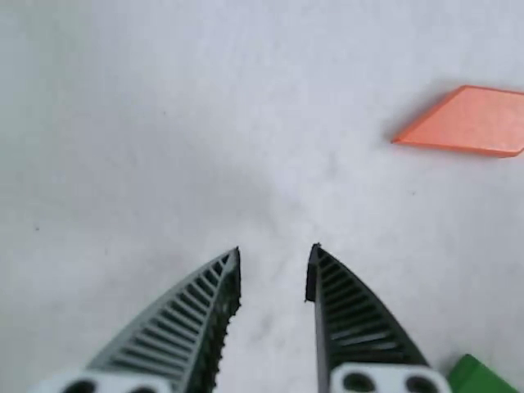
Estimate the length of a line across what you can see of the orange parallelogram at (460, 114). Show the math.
True size: about 2.5 cm
Endpoints: (456, 152), (464, 85)
Size in pixels = sqrt((464 - 456)^2 + (152 - 85)^2) = 67 px
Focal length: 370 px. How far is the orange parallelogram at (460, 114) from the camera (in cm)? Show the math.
Depth = focal length * true size / size in pixels = 370 * 2.5 / 67 = 13.8 cm
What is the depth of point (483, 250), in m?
0.149
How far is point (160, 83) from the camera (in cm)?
14.0
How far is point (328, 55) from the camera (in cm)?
14.3
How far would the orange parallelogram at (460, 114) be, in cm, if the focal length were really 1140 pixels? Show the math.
Depth = focal length * true size / size in pixels = 1140 * 2.5 / 67 = 42.5 cm
